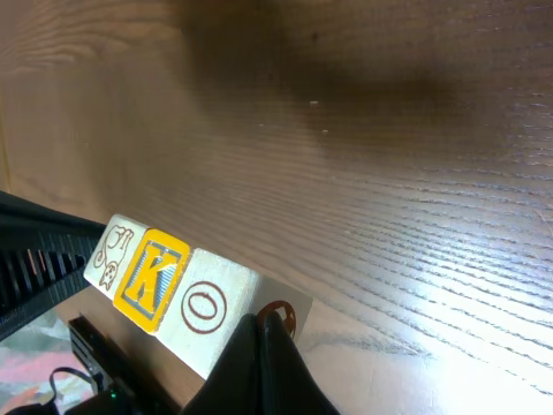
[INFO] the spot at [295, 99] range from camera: 23 cm.
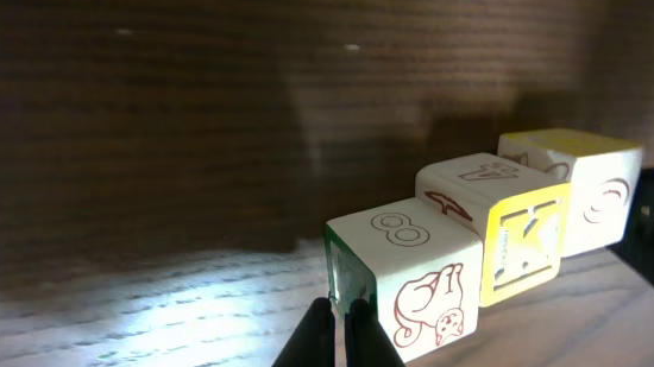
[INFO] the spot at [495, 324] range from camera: 16 cm.
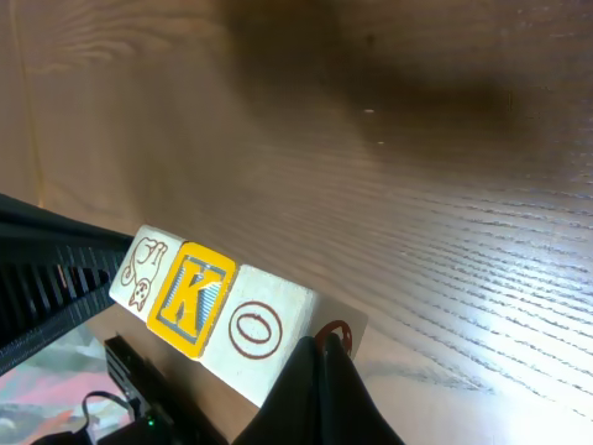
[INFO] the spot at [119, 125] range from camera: 49 cm.
